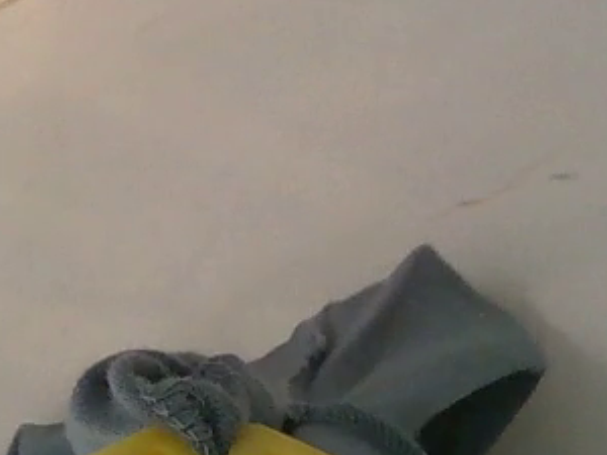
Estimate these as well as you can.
Question: Range to the spot at pixel (338, 235)? Report lengths in inches. Return JSON.
Answer: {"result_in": 15.9}

Question: Estimate the camera's range to the spot at pixel (57, 47). Report lengths in inches. Return JSON.
Answer: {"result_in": 21.6}

Question: Point to the t-shirt. Return JSON.
Answer: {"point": [405, 352]}

